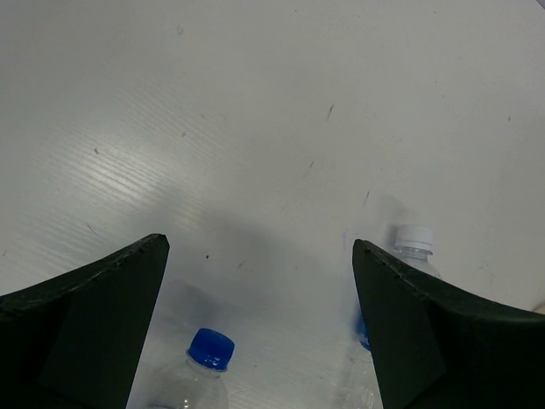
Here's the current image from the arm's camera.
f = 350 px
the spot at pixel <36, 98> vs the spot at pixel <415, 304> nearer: spot at pixel <415, 304>
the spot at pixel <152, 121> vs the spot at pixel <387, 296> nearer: spot at pixel <387, 296>
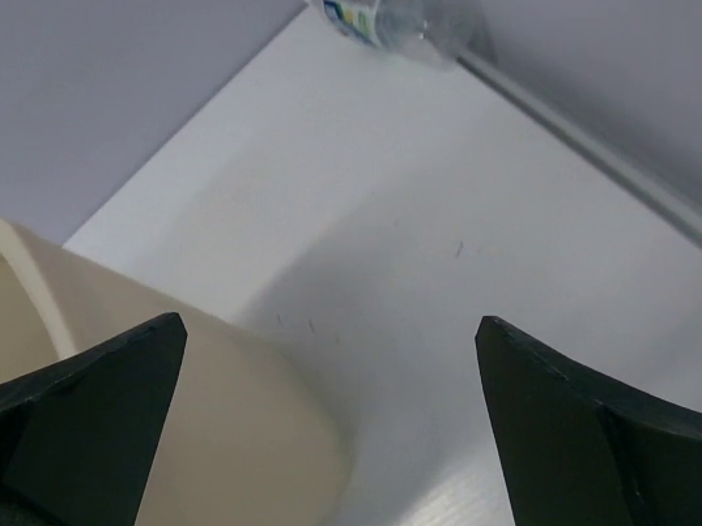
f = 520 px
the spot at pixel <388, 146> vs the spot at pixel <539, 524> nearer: spot at pixel <539, 524>
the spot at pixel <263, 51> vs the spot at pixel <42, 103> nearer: spot at pixel <42, 103>
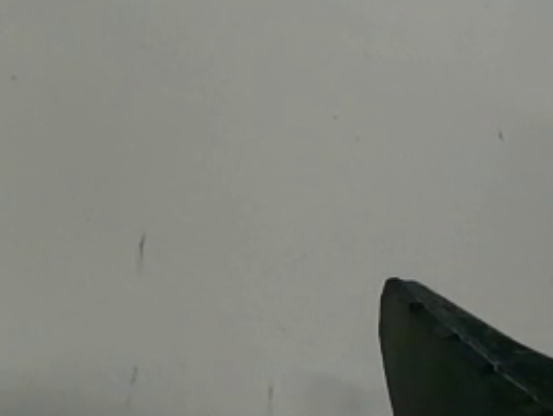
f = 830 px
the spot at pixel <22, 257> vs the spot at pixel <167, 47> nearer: spot at pixel <22, 257>
